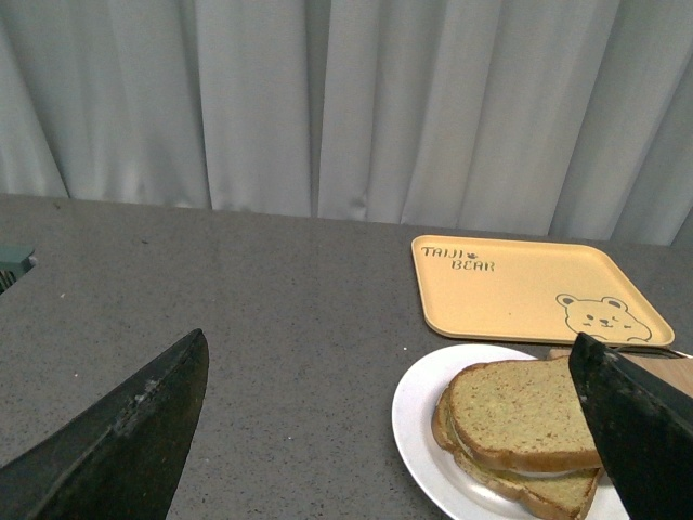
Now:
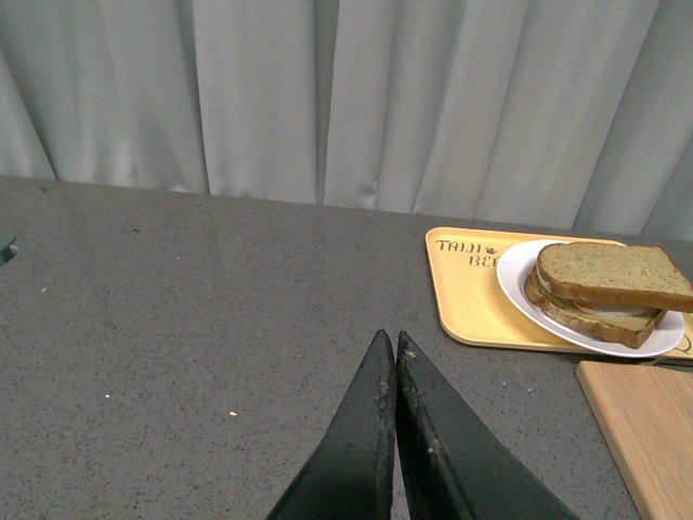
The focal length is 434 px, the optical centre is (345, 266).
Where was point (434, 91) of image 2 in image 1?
[416, 111]
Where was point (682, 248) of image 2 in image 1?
[649, 251]
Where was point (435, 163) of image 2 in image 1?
[419, 176]
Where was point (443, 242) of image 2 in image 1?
[428, 248]
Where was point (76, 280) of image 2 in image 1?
[91, 286]
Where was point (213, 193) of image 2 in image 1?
[215, 208]
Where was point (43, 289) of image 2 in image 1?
[62, 295]
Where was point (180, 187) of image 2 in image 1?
[184, 203]
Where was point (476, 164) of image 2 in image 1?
[457, 176]
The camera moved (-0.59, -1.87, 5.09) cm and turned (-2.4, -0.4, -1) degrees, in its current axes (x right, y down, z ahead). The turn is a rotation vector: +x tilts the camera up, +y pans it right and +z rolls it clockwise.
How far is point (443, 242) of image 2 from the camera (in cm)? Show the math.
Match in image 1: (428, 248)
Lens distortion: small
With the camera's turn undone = (428, 248) rotated by (2.4, 0.4, 1) degrees = (432, 231)
Shift in x = 432 - 443 = -11 px
Pixels from centre = 432 - 345 = 87 px
Depth = (focal length * move right - pixels from centre * move ahead) / shift = (434 * (-0.59) - 87 * 5.09) / (-11) = (-256.06 - 442.83) / (-11) = -698.89 / (-11) = 63.5 cm
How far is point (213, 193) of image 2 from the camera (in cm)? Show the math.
Match in image 1: (215, 208)
Lens distortion: small
With the camera's turn undone = (215, 208) rotated by (2.4, 0.4, 1) degrees = (219, 187)
Shift in x = 219 - 213 = 6 px, too small to triangulate
Depth ≈ 71.0 cm
